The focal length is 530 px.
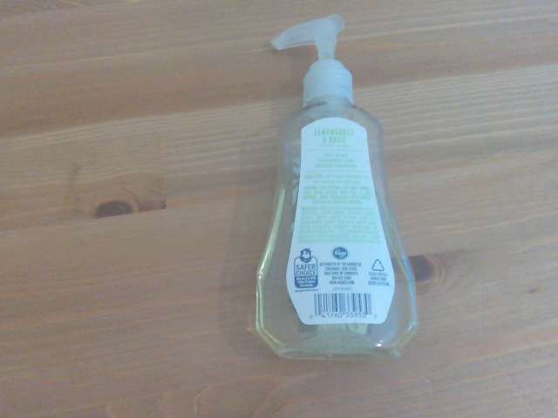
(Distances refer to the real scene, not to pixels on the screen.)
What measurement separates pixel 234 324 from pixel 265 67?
15.0 cm

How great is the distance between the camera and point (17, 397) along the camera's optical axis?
0.780 ft

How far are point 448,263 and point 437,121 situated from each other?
0.272 ft

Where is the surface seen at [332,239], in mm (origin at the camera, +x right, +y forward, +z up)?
(25, 232, -10)

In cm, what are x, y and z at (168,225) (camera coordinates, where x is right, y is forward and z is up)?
(-5.5, 27.1, -0.5)

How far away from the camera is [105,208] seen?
0.898ft

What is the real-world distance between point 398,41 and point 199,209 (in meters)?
0.158

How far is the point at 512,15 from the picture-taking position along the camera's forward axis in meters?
0.327

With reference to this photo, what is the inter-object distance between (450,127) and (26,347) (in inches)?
9.64

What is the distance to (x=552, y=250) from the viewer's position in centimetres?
27.1

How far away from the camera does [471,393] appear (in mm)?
244

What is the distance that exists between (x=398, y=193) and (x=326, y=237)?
6.8 cm

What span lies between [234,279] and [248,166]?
0.207 ft

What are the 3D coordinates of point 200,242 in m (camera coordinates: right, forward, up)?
(-0.038, 0.268, -0.014)

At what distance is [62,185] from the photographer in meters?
0.278

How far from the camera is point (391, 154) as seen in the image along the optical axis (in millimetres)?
290

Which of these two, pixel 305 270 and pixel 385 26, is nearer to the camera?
pixel 305 270

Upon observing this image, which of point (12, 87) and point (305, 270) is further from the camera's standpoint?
point (12, 87)

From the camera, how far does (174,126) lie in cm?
29.3

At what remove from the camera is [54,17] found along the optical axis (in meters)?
0.317
